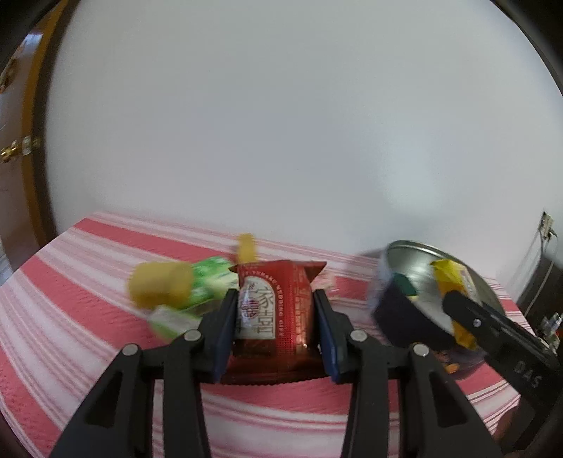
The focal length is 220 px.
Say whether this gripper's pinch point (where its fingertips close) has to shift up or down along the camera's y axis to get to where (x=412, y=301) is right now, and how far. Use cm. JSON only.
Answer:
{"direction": "down", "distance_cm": 3.2}

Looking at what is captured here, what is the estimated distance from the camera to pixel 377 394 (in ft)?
0.15

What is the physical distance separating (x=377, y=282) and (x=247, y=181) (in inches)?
10.63

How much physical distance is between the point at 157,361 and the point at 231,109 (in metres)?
0.37

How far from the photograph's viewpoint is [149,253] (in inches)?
12.29

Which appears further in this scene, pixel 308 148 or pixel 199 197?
pixel 199 197

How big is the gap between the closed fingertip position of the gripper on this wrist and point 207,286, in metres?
0.14

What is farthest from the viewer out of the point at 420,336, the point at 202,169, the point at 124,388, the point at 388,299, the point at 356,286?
the point at 202,169

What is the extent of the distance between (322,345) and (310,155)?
12.61 inches

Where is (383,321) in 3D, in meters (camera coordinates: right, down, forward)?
(0.139, 0.102, 0.236)

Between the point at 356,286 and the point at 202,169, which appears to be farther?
the point at 202,169

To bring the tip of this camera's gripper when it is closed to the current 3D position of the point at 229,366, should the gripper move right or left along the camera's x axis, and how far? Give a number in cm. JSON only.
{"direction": "left", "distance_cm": 2.0}

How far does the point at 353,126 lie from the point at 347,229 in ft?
0.63

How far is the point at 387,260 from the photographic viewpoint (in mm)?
325

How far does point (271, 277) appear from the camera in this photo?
102mm

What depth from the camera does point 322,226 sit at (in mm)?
397

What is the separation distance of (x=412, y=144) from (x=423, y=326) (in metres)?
0.31

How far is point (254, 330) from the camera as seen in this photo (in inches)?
3.50

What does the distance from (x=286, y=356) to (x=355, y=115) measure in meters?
0.36

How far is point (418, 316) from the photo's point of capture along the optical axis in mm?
185

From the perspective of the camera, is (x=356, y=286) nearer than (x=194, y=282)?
No

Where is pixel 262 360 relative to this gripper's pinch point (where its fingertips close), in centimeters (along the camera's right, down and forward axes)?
(-0.5, 1.6, -4.8)

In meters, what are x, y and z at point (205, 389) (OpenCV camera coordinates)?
(-0.062, 0.134, 0.154)

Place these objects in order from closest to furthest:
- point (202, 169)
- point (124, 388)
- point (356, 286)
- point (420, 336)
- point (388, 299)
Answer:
point (124, 388) < point (420, 336) < point (388, 299) < point (356, 286) < point (202, 169)

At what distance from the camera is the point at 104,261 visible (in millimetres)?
269

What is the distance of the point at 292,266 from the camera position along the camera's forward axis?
4.12 inches

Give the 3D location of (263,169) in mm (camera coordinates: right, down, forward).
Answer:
(-20, -125, 357)
